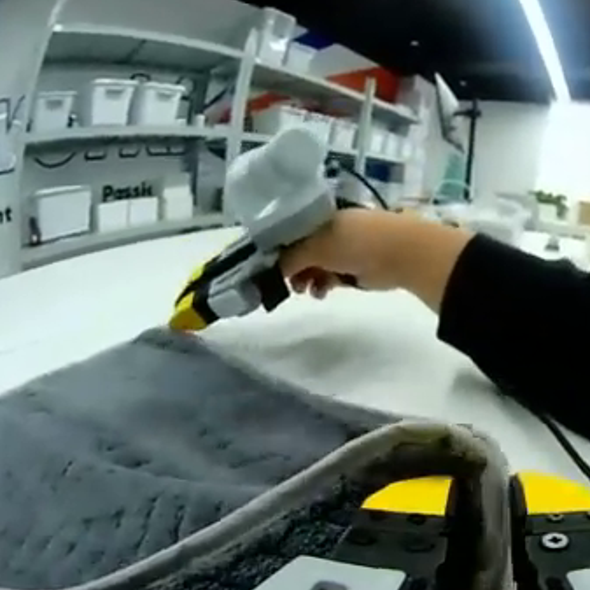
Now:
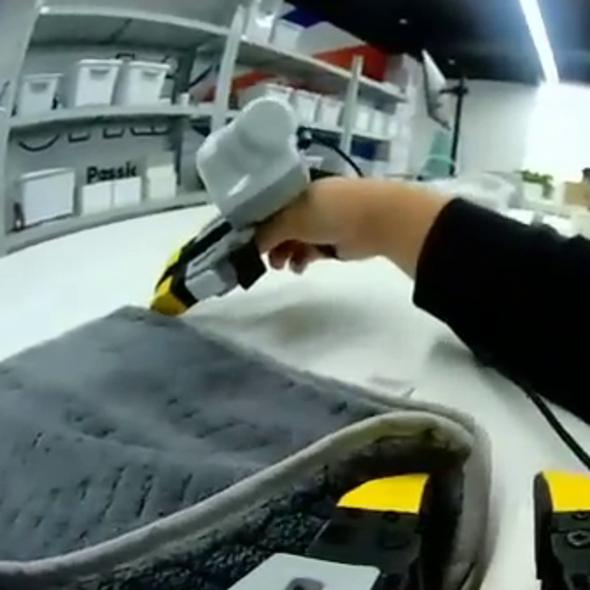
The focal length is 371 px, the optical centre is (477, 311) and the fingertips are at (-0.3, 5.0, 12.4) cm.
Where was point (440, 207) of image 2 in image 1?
[463, 244]
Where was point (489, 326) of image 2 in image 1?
[509, 358]
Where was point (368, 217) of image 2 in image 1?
[392, 250]
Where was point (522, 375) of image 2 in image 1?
[540, 405]
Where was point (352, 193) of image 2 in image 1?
[378, 226]
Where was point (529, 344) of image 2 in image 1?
[548, 369]
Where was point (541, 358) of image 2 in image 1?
[559, 389]
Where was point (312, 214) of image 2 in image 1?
[336, 243]
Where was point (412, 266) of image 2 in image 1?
[436, 302]
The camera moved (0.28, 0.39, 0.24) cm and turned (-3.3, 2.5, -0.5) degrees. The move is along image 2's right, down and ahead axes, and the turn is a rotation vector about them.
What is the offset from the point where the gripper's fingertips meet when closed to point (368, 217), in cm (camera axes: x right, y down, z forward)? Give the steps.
Match in image 1: (392, 250)
Lens distortion: small
Corrected for the turn = (392, 250) rotated by (3.3, -2.5, 0.5) degrees = (374, 226)
Shift in y = 226 - 217 = 9 px, too small to triangulate
Estimated depth ≈ 27.5 cm
Right of the camera ≈ -8.5 cm
Down from the camera ≈ -7.3 cm
Offset = (right, down, depth) - fingertips = (-8.5, -7.3, 27.5) - (-0.3, 5.0, 12.4) = (-8.2, -12.3, 15.1) cm
Between the fingers? no
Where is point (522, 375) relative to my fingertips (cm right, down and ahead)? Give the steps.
Match in image 1: (540, 405)
Lens distortion: small
Corrected for the turn = (540, 405) rotated by (3.3, -2.5, 0.5) degrees = (522, 383)
Shift in y = 383 - 375 = 8 px, too small to triangulate
Estimated depth ≈ 26.8 cm
Right of the camera = (x - centre x) * depth / focal length = (522 - 477) * 26.8 / 371 = 3.3 cm
Down from the camera = (y - centre y) * depth / focal length = (375 - 311) * 26.8 / 371 = 4.6 cm
Offset = (right, down, depth) - fingertips = (3.3, 4.6, 26.8) - (-0.3, 5.0, 12.4) = (3.6, -0.4, 14.4) cm
Between the fingers? no
